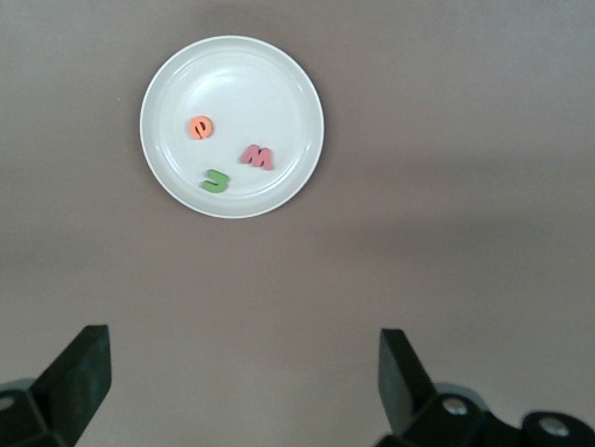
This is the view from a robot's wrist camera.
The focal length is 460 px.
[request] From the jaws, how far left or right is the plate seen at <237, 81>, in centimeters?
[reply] left 3.2 centimeters
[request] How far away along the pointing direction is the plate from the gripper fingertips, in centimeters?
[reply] 35.8 centimeters
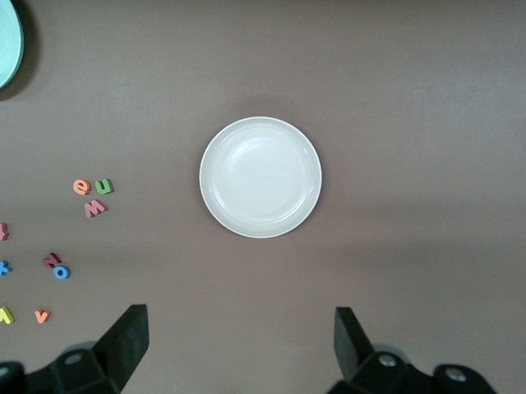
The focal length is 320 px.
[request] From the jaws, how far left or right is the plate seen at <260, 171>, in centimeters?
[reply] right 0.6 centimeters
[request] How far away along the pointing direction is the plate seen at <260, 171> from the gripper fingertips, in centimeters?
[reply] 38.1 centimeters
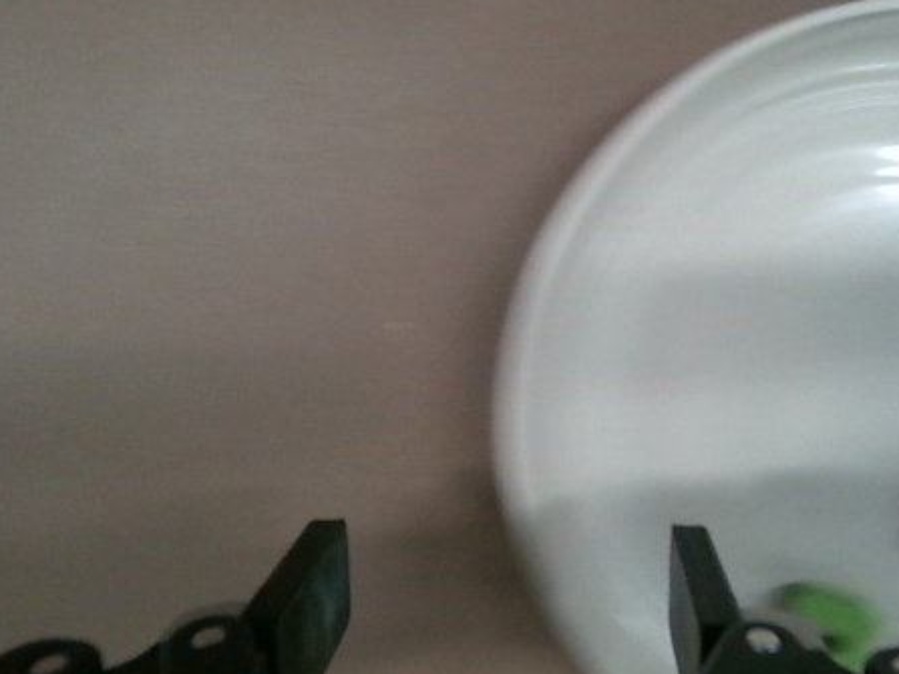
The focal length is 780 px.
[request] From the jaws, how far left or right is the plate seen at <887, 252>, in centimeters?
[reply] right 9.5 centimeters
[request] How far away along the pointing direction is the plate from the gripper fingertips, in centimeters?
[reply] 4.3 centimeters
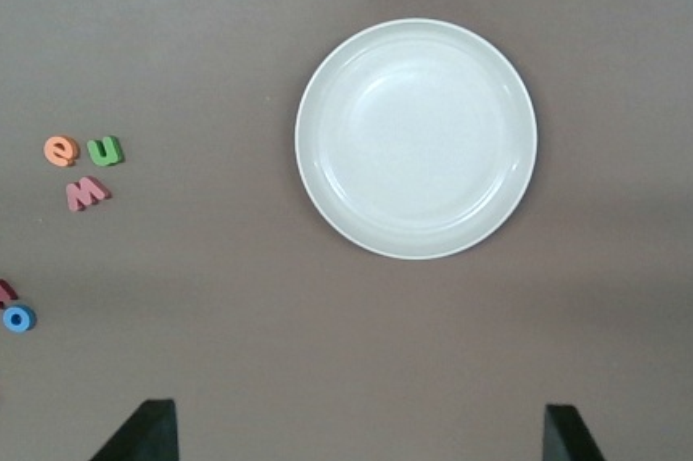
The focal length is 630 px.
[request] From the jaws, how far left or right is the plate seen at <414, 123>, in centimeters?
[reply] right 2.1 centimeters
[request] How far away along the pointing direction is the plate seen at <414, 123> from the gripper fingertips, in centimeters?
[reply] 37.7 centimeters
